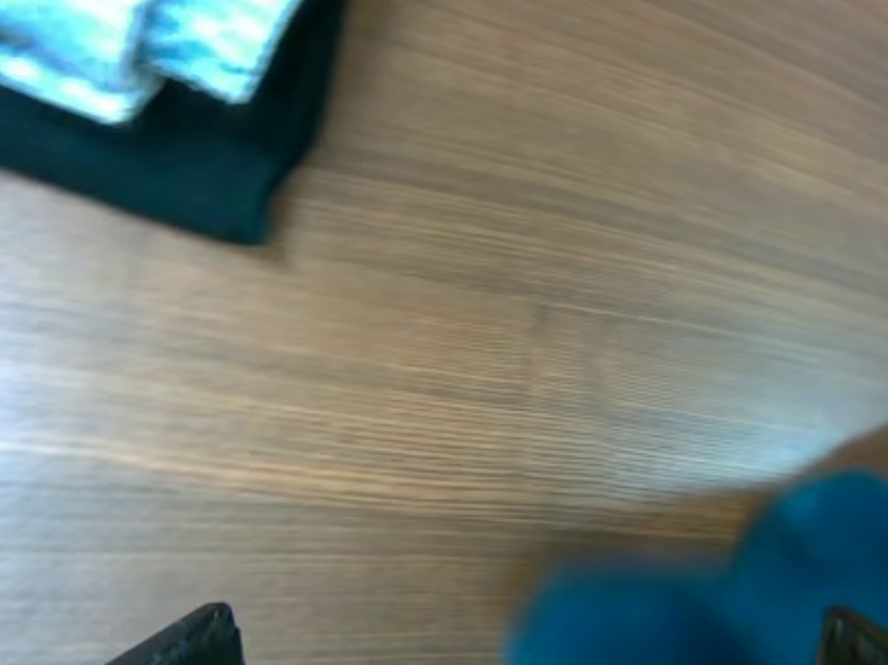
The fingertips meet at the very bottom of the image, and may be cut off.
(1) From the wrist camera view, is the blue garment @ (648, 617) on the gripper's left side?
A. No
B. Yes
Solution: A
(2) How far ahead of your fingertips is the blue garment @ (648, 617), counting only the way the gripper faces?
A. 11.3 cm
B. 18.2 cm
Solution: B
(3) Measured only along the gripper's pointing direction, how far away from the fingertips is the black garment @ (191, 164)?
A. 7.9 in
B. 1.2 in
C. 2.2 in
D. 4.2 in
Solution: A
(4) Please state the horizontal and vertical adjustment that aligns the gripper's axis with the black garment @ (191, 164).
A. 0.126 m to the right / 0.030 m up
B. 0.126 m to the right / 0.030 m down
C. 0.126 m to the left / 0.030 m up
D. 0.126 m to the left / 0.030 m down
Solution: C
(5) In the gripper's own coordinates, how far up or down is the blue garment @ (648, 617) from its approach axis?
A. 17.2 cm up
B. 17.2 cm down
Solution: B
